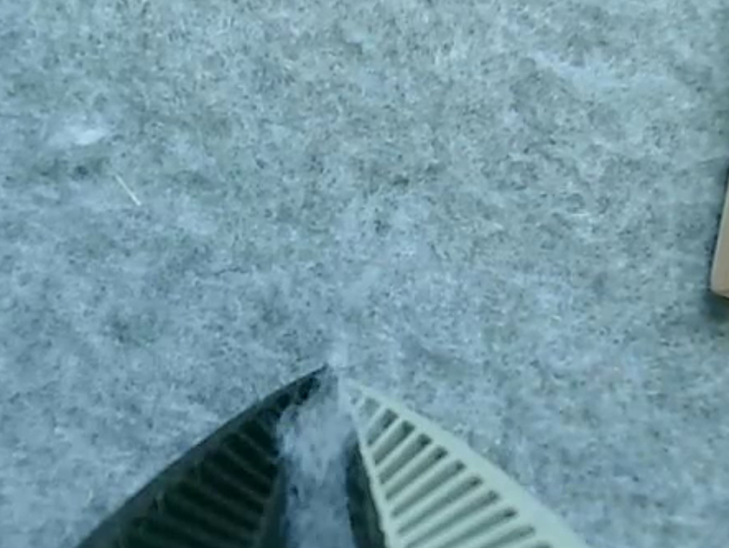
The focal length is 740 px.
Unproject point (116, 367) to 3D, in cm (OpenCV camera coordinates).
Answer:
(-4.3, 1.6, 13.0)

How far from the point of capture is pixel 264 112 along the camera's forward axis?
0.129 m

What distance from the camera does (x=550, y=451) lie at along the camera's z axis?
0.426 feet

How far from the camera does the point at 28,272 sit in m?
0.131

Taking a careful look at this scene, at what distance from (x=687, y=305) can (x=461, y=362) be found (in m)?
0.040

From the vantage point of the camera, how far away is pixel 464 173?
132 mm

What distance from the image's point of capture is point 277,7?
13.0 centimetres

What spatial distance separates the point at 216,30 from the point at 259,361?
0.190 ft

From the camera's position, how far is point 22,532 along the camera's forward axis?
0.128m

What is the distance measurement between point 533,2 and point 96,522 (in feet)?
0.386

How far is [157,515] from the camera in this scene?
93 mm

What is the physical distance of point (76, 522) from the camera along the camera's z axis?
0.421ft

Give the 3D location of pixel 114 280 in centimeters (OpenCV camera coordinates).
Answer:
(-4.4, 0.1, 13.1)

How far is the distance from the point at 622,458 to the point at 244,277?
0.241 ft

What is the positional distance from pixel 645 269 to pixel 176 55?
0.090m

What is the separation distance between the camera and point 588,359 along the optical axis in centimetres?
13.0

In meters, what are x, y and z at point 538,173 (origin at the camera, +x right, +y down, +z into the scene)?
(0.031, -0.018, 0.132)

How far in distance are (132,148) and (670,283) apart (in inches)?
3.79
